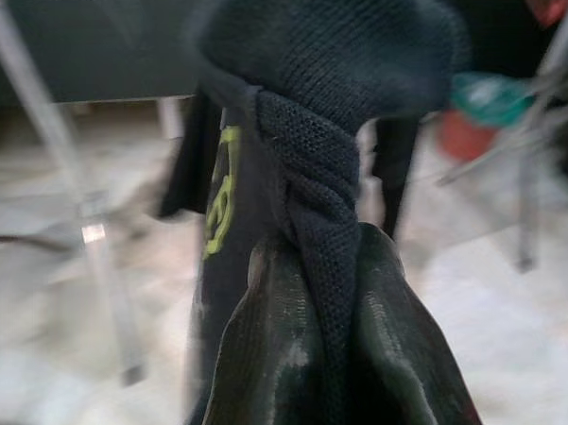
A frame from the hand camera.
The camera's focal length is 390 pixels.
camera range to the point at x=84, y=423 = 76.6 centimeters
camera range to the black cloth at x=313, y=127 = 6.8 centimeters
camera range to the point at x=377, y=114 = 7.4 centimeters
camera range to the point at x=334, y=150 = 6.8 centimeters
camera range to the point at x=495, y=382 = 82.9 centimeters
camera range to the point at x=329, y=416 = 6.1 centimeters
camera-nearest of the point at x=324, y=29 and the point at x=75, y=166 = the point at x=324, y=29
